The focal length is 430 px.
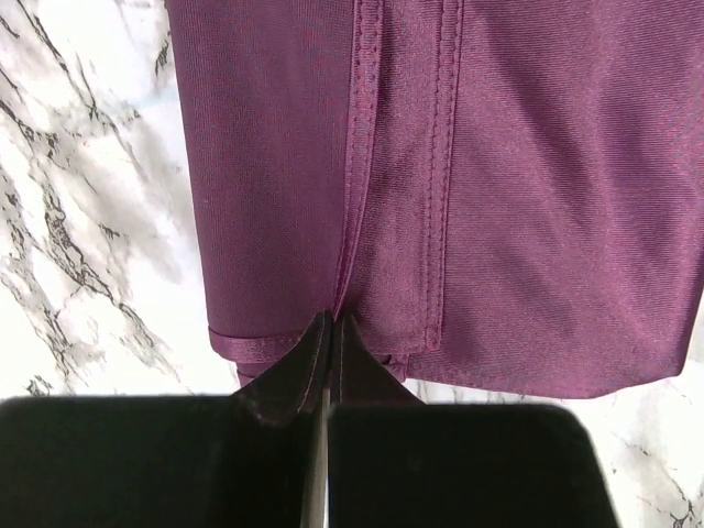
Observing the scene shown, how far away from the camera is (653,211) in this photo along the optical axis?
0.135 m

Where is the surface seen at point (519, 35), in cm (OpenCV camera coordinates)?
(4.7, -6.6, 12.1)

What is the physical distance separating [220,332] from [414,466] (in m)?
0.136

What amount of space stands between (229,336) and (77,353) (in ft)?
0.242

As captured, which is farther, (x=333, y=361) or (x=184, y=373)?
(x=184, y=373)

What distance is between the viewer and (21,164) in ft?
0.491

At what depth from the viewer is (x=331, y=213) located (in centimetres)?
14.0

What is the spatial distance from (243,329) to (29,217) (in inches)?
3.53

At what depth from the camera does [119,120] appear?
14.2 cm

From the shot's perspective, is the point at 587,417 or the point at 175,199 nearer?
the point at 175,199

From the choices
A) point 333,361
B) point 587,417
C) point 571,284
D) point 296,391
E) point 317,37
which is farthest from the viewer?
point 587,417

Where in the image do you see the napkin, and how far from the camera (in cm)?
(484, 198), 13.9 cm

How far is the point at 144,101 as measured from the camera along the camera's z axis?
140mm

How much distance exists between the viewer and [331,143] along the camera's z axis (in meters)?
0.133

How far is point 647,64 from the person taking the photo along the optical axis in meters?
0.121

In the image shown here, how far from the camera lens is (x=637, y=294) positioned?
0.145m

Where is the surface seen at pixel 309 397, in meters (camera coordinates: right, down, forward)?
(-0.008, 0.023, 0.078)

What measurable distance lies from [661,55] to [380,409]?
0.141m
